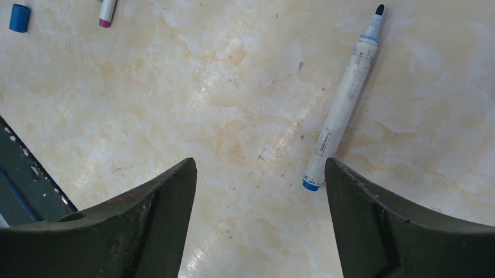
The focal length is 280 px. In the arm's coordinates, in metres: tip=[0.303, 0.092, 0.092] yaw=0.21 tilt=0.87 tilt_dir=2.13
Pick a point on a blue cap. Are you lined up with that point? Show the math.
Blue cap: at (21, 10)
Where the gripper would land if it went straight down: (299, 145)
Offset right in the picture ~ -0.346 m
Offset up in the picture ~ 0.144 m
Picture right, in the arm's axes = (cos(yaw), sin(yaw)) = (cos(0.21), sin(0.21)) = (0.978, 0.208)
Picture up, in the arm's axes = (-sin(yaw), cos(yaw)) = (-0.208, 0.978)
Move = offset right * picture right + offset up * picture up = -0.346 * (0.978, 0.208) + 0.144 * (-0.208, 0.978) = (-0.368, 0.069) m
New position = tip + move = (0.303, 0.092) + (-0.368, 0.069) = (-0.065, 0.161) m
Distance to move = sqrt((-0.368)**2 + 0.069**2) = 0.374 m
Lined up (within 0.02 m)? 0.374 >= 0.02, so no
